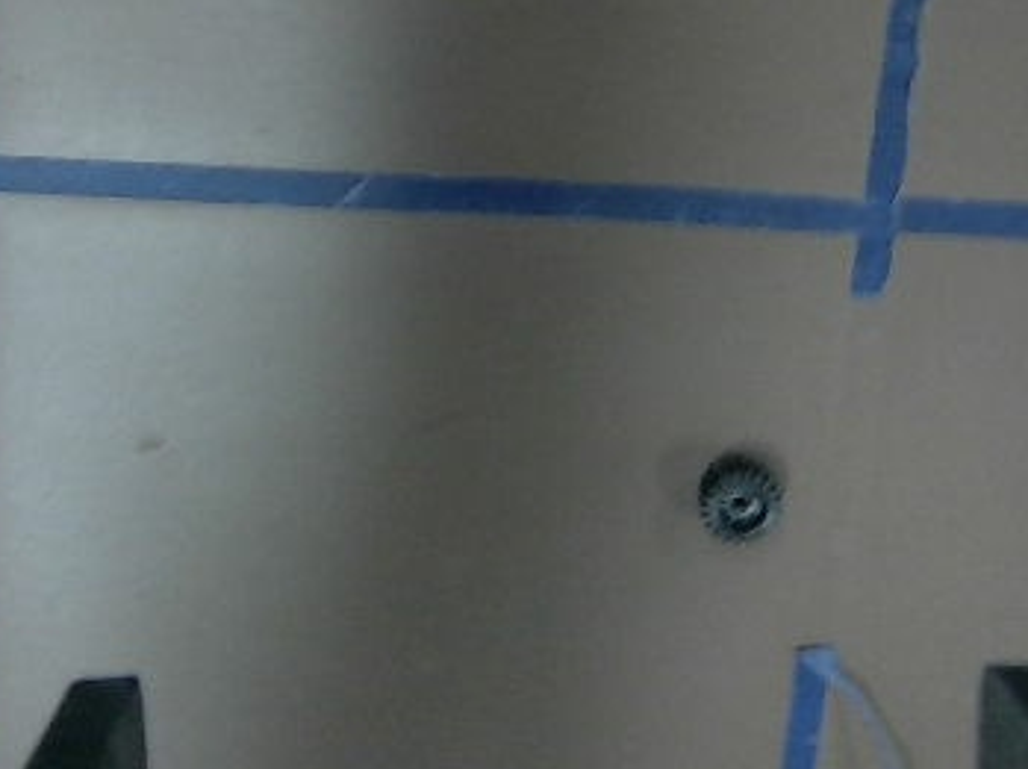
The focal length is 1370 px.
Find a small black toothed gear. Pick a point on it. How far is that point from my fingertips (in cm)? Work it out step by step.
Where the fingertips would meet: at (552, 698), depth ≈ 16.0 cm
Small black toothed gear: at (743, 496), depth ≈ 35.9 cm
Forward = object depth − fingertip depth = 35.9 − 16.0 = 19.9 cm
Right of the fingertips ≈ 6.6 cm
Down from the fingertips ≈ 1.8 cm
Total distance = √(forward² + right² + down²) = √(19.9² + 6.6² + 1.8²) = 21.0 cm
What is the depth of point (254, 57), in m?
0.338
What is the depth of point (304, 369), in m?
0.354
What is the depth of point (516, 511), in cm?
36.1
